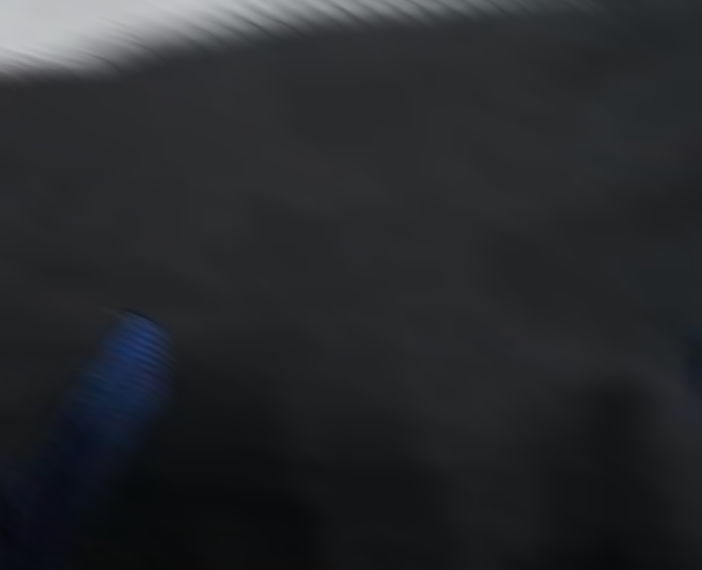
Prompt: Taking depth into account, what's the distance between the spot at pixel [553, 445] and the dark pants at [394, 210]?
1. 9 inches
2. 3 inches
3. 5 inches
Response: 2

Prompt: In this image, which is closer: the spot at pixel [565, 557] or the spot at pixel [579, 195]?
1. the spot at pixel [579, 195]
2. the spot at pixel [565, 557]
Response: 2

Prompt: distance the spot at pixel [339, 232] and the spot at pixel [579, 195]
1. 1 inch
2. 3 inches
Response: 2

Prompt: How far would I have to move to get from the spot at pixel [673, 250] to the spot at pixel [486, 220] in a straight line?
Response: 2 inches.

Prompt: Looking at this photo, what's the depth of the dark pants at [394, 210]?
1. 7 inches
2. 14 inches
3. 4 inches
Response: 1

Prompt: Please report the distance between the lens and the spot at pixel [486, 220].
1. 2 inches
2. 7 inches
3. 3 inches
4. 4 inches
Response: 2

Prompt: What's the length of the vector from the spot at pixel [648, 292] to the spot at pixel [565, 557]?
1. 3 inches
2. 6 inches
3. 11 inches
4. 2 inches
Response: 1

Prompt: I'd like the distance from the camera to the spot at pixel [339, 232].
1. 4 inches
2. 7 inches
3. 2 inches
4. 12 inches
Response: 2

